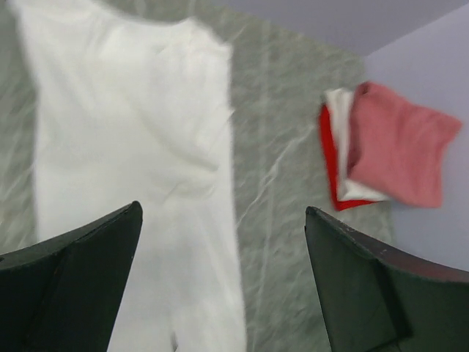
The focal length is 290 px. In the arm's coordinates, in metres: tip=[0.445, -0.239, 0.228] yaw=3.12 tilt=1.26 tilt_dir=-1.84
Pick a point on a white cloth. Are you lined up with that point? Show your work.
White cloth: at (134, 109)
Going straight down, the gripper lands at: (111, 236)
Offset right in the picture ~ 0.005 m
Offset up in the picture ~ 0.148 m
Picture right, in the arm's axes = (cos(yaw), sin(yaw)) = (cos(3.12), sin(3.12)) = (-1.000, 0.022)
Picture up, in the arm's axes = (-sin(yaw), cos(yaw)) = (-0.022, -1.000)
Move = offset right * picture right + offset up * picture up = 0.005 * (-1.000, 0.022) + 0.148 * (-0.022, -1.000) = (-0.008, -0.148) m
New position = tip + move = (0.445, -0.239) + (-0.008, -0.148) = (0.437, -0.387) m
Length of the move = sqrt((-0.008)**2 + (-0.148)**2) = 0.148 m
Lined up (within 0.02 m)? 0.148 >= 0.02, so no
